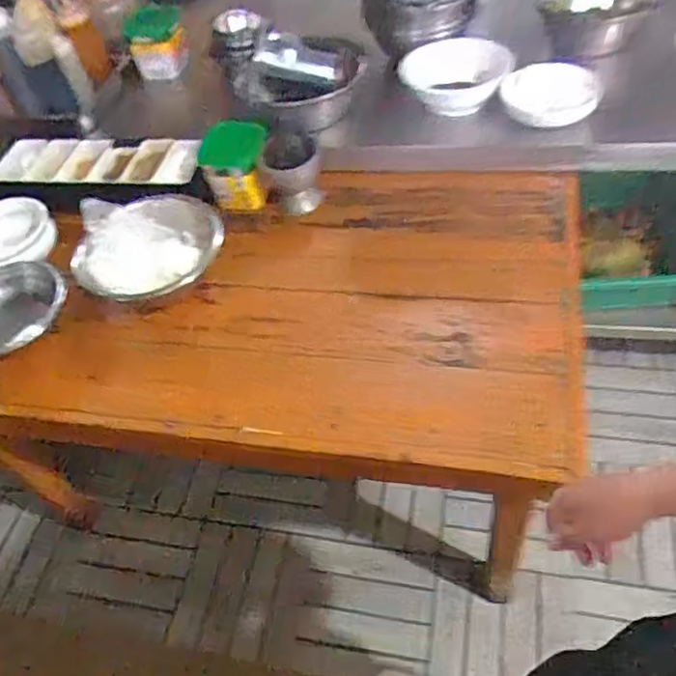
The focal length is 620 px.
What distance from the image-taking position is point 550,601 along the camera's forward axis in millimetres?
1417

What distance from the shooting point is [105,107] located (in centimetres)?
154.3

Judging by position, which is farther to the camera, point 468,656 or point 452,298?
point 468,656

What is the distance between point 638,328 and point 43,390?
139.8 centimetres

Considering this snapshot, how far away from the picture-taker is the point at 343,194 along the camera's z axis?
125.6cm

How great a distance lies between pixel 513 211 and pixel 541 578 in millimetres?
849

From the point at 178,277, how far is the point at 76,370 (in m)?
0.231

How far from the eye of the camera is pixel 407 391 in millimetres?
942

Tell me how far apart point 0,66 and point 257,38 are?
575 mm

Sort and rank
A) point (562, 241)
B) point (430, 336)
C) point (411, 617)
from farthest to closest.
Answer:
point (411, 617) > point (562, 241) > point (430, 336)

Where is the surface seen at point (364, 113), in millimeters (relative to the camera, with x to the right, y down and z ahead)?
(55, -467, 1298)

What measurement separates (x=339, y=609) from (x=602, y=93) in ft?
4.182

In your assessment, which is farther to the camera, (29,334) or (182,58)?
(182,58)

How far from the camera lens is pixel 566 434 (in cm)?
87.0

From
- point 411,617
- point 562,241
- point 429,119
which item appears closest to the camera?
point 562,241

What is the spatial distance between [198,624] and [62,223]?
962mm

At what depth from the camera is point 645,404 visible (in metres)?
1.729

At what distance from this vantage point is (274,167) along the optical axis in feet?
3.796

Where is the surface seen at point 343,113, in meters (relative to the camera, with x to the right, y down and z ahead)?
(0.011, -0.462, 1.283)

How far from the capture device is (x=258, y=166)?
1.148 meters

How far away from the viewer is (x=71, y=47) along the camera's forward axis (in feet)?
4.658

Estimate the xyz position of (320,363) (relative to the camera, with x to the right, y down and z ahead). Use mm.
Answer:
(-29, 41, 1008)

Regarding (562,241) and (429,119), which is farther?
(429,119)
